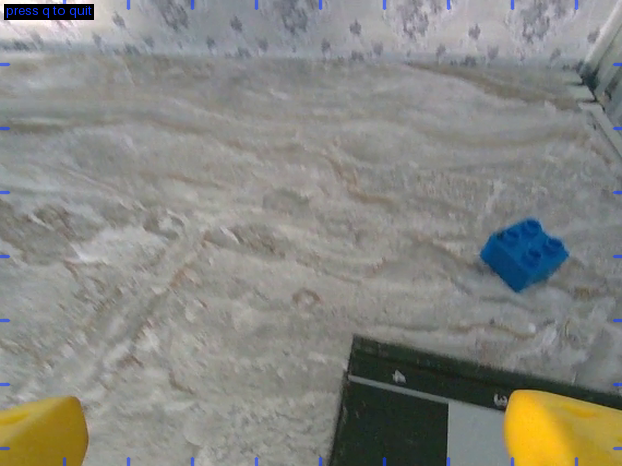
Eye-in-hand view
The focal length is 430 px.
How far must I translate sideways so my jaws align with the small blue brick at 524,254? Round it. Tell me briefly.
Roughly 5 inches right for the small blue brick at 524,254.
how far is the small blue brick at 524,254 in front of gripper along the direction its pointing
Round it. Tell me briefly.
Approx. 6 inches.
